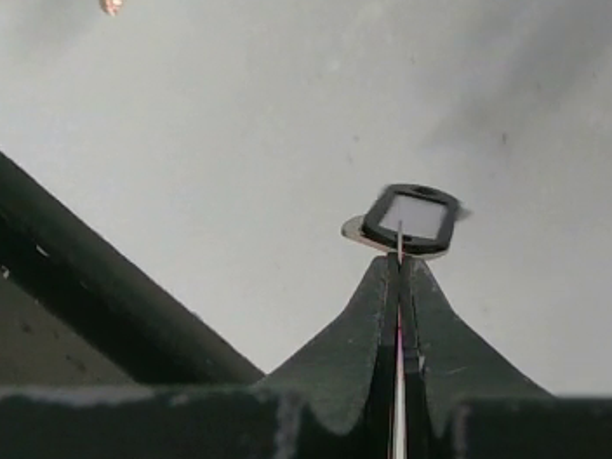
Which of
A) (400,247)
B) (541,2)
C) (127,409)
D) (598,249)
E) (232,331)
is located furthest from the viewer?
(232,331)

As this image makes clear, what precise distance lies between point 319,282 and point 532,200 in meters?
0.086

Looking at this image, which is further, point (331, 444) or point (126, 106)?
point (126, 106)

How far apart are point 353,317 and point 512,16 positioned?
0.465 feet

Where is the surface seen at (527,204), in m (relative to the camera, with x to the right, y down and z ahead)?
(0.077, -0.009, 0.229)

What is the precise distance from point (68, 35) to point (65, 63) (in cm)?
1.0

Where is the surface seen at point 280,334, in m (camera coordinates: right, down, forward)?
(-0.009, 0.042, 0.278)

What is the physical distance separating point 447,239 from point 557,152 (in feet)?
0.265

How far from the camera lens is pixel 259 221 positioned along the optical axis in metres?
0.260

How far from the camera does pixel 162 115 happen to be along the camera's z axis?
25.3 centimetres

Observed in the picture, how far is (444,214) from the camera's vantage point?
17.4 cm

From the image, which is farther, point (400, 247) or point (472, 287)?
point (472, 287)

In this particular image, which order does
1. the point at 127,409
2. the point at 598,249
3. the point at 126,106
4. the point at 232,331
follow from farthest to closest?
the point at 232,331, the point at 126,106, the point at 598,249, the point at 127,409

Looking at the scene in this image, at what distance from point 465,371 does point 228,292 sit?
200 millimetres

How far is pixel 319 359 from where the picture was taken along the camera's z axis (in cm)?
9.0

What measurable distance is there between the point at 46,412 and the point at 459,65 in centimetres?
20.1

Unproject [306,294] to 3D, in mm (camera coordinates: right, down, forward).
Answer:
(1, 25, 267)

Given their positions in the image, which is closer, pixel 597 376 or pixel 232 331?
pixel 597 376

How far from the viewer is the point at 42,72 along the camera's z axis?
10.17 inches

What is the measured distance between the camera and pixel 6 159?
28.3 centimetres

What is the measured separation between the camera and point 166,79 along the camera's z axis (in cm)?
24.7

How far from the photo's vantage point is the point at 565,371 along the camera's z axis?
0.250 m

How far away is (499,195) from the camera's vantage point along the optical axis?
0.230 metres
